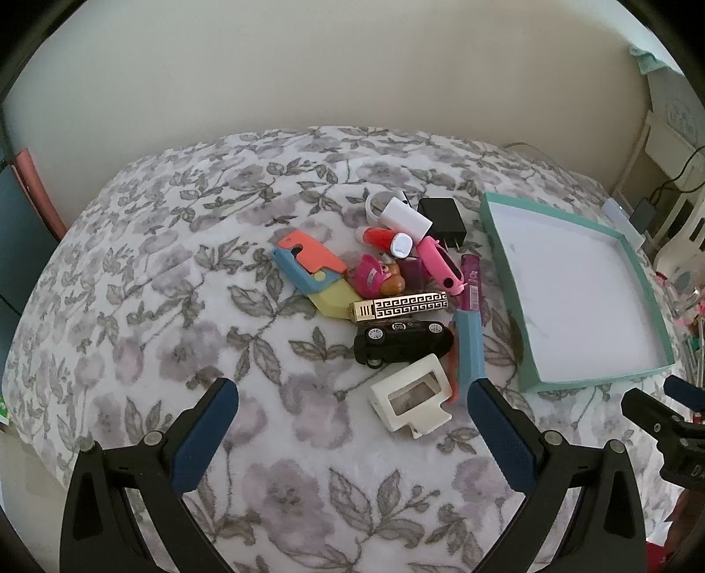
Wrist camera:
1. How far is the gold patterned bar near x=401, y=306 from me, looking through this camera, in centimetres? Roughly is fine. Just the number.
21
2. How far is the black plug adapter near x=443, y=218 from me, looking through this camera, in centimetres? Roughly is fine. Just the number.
26
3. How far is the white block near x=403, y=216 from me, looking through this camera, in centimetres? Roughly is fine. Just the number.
23
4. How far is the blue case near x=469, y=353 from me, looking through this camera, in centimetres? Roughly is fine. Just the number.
17
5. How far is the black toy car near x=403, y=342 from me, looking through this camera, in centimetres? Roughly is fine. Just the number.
19
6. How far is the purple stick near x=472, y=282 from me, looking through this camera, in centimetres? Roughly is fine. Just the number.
24
